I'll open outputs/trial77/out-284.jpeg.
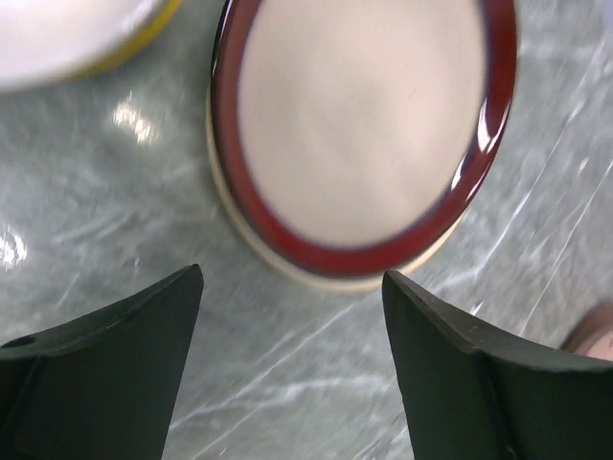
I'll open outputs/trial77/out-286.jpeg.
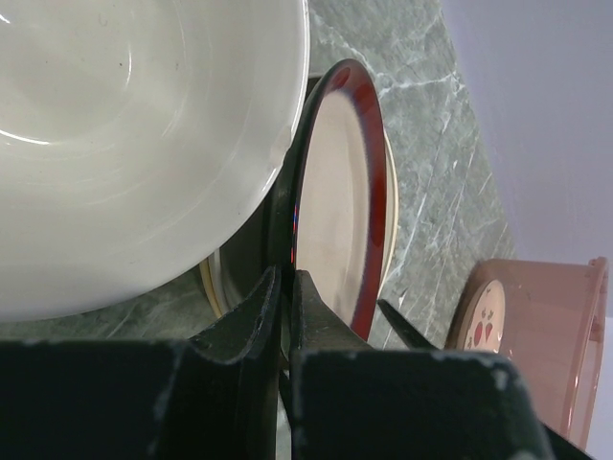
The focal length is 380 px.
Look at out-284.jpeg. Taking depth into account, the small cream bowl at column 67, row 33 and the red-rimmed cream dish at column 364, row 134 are 0.174 m apart.
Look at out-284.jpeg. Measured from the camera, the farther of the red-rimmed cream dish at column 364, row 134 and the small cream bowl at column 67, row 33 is the red-rimmed cream dish.
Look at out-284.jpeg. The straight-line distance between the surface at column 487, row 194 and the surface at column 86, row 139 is 0.299 m.
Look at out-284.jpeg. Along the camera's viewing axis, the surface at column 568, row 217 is 0.391 m out.
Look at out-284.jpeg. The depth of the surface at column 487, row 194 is 0.322 m.
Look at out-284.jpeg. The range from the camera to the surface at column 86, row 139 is 0.179 m.
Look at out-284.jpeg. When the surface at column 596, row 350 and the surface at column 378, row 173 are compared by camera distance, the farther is the surface at column 596, row 350.
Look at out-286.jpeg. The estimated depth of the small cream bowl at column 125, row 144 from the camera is 0.122 m.
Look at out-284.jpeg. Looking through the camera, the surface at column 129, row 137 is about 0.188 m away.
